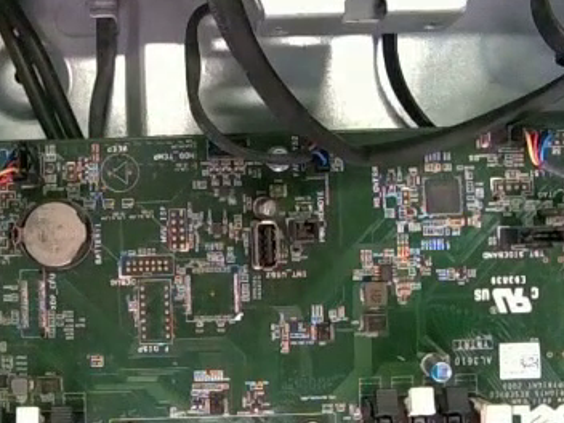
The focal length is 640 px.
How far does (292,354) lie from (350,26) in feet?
0.363

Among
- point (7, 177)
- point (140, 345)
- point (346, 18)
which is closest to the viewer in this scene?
point (346, 18)

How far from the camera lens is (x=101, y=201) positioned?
0.653 feet

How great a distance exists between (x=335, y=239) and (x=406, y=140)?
3.8 cm

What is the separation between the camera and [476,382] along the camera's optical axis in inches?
8.36

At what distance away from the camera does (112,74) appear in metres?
0.215

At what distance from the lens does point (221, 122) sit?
0.716 feet

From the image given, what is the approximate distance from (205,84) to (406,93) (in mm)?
67

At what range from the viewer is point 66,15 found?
0.217 m

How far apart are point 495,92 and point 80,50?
14.5 centimetres

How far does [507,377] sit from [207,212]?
0.109 meters

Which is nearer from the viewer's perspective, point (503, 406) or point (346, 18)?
point (346, 18)

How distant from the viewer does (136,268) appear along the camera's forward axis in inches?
7.86

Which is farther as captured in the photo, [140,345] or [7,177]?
[140,345]

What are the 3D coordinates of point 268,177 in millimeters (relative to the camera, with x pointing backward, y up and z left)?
(-206, 11, 5)

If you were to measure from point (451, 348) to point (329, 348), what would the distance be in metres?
0.039

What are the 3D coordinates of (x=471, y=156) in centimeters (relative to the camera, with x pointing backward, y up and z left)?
(-21.5, 1.8, -6.0)

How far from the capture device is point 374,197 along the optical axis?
211mm

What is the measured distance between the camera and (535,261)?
21.6cm

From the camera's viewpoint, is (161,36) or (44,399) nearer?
(44,399)

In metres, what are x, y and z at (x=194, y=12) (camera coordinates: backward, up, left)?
(-0.212, 0.067, 0.030)

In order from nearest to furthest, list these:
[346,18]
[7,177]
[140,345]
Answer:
[346,18] < [7,177] < [140,345]

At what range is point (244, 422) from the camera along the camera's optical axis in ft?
0.663
